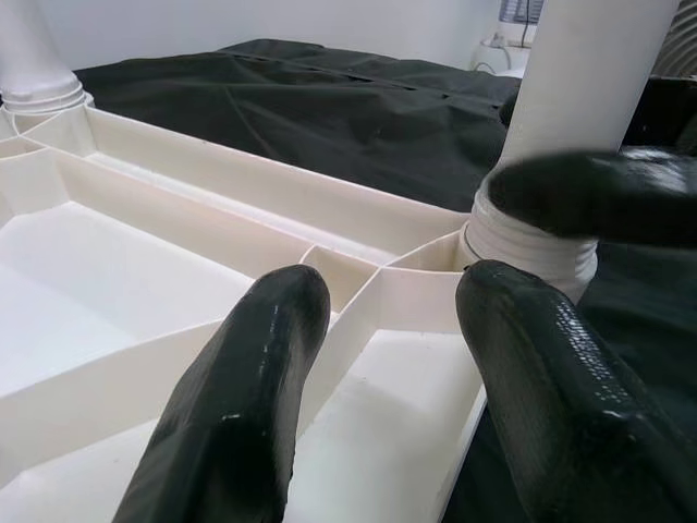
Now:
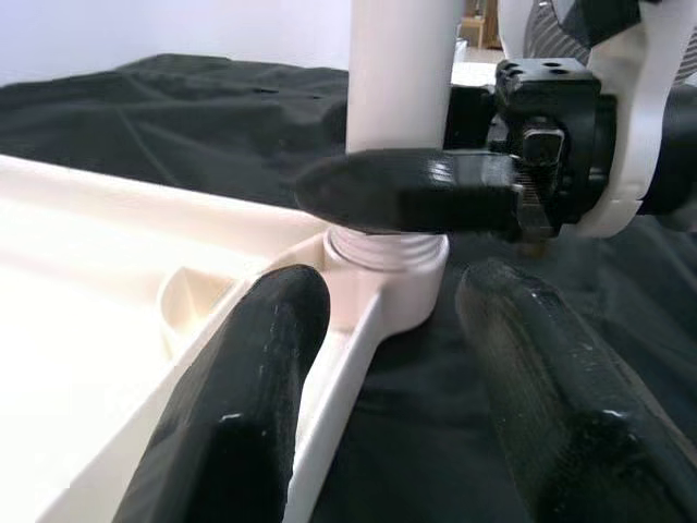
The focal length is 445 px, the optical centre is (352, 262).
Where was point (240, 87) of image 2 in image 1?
[335, 74]
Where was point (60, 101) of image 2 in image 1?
[170, 77]
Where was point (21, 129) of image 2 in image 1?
[137, 100]
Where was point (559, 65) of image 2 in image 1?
out of view
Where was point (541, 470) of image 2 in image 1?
on the gripper
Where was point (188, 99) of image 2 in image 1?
[287, 83]
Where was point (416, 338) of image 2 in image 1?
hidden
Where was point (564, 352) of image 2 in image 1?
on the gripper
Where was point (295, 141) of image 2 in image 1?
[392, 130]
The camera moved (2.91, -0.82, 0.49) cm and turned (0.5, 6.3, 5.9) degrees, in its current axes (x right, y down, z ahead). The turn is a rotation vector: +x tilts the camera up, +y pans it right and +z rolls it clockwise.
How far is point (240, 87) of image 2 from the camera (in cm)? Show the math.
Match in image 1: (335, 74)
Lens distortion: small
With the camera's turn undone = (335, 74) rotated by (-0.5, -6.3, -5.9) degrees = (267, 81)
Parallax in x = 267 - 240 = 27 px
Pixels from centre = 267 - 352 = -85 px
Depth = (focal length × move right - pixels from centre × move ahead) / parallax = (445 × 2.91 - (-85) × 0.49) / 27 = (1294.95 - (-41.65)) / 27 = 1336.6 / 27 = 49.5 cm
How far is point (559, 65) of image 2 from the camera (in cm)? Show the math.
Match in image 1: out of view, so can't triangulate
Depth by eye ≈ 16.3 cm
